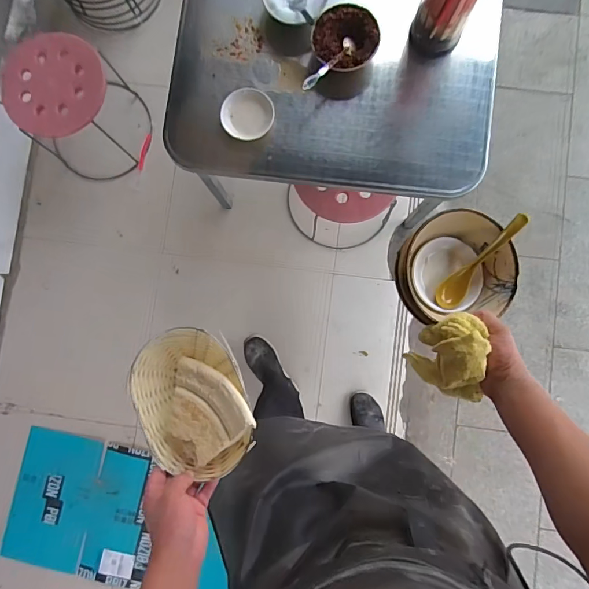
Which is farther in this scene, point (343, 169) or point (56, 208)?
point (56, 208)

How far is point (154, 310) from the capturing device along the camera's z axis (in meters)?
1.363

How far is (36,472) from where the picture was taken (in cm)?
131.6

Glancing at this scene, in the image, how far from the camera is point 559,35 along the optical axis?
4.640 ft

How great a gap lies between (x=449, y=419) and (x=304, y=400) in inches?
19.35

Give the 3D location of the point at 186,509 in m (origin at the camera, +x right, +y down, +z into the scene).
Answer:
(-0.131, 0.259, 0.479)

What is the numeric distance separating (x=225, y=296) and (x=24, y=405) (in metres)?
0.783

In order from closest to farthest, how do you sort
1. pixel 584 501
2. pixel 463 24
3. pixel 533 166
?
pixel 584 501
pixel 463 24
pixel 533 166

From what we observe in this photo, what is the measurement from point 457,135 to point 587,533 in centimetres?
73.0

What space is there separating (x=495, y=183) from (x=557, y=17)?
0.686 meters

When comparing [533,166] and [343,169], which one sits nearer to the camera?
[343,169]

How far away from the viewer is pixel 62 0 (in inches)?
53.93

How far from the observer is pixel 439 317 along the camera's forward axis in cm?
54.5

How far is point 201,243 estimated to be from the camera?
1.373 meters

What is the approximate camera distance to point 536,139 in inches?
56.03

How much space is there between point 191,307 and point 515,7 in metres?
1.588

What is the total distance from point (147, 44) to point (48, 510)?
163.2 centimetres

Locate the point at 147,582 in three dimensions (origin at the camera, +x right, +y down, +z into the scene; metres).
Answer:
(-0.158, 0.311, 0.428)

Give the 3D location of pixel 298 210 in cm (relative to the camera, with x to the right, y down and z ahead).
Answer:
(1.5, -28.4, 133.9)

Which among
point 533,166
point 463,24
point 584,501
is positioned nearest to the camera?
point 584,501

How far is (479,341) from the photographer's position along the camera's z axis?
49.8cm

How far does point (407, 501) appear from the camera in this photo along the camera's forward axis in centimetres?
56.4
